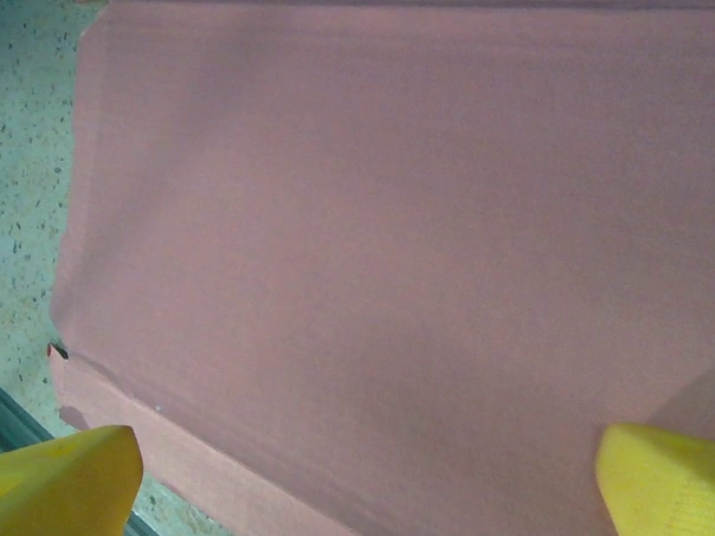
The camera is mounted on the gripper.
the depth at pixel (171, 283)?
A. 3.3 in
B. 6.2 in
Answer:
B. 6.2 in
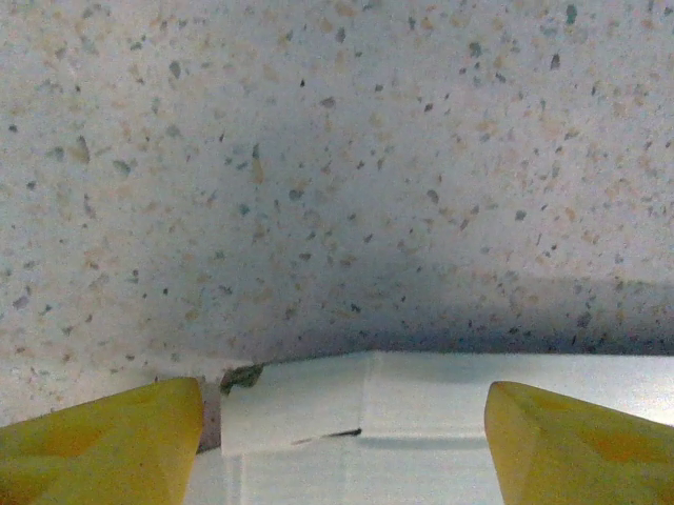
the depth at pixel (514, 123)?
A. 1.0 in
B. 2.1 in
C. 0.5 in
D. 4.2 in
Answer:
D. 4.2 in
